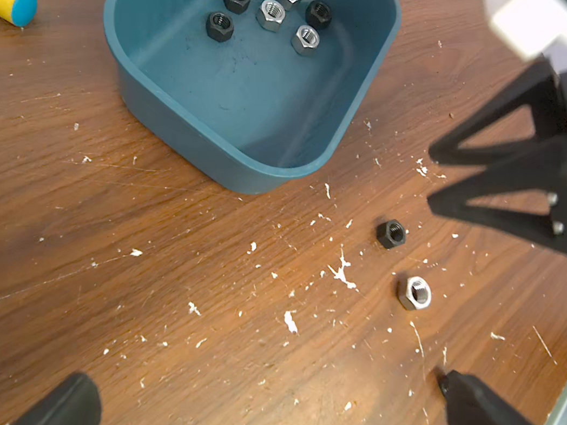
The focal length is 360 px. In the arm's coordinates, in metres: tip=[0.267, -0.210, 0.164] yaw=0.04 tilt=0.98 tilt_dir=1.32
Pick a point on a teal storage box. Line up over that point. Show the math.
Teal storage box: pixel (251, 107)
Where the gripper would land: (171, 374)
Offset right in the image ≈ 0.044 m
Offset up in the image ≈ 0.185 m
Image right, in the arm's axes = (cos(yaw), sin(yaw)) = (cos(0.04), sin(0.04)) = (0.999, 0.040)
Image up, in the arm's axes = (-sin(yaw), cos(yaw)) = (-0.040, 0.999)
Move = offset right × image right + offset up × image up = 0.044 × (0.999, 0.040) + 0.185 × (-0.040, 0.999) = (0.037, 0.187) m
Target = tip + move = (0.267, -0.210) + (0.037, 0.187) = (0.304, -0.023) m
Distance to move = √(0.037² + 0.187²) = 0.191 m
Lined up before moving (within 0.02 m)? 0.191 ≥ 0.02, so no
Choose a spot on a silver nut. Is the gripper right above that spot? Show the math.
Silver nut: pixel (269, 13)
Where the gripper would land: (171, 374)
Offset right in the image ≈ 0.059 m
Offset up in the image ≈ 0.289 m
Image right, in the arm's axes = (cos(yaw), sin(yaw)) = (cos(0.04), sin(0.04)) = (0.999, 0.040)
Image up, in the arm's axes = (-sin(yaw), cos(yaw)) = (-0.040, 0.999)
Move = offset right × image right + offset up × image up = 0.059 × (0.999, 0.040) + 0.289 × (-0.040, 0.999) = (0.047, 0.291) m
Target = tip + move = (0.267, -0.210) + (0.047, 0.291) = (0.314, 0.081) m
Distance to move = √(0.047² + 0.291²) = 0.295 m
Lined up (within 0.02 m)? 0.295 ≥ 0.02, so no
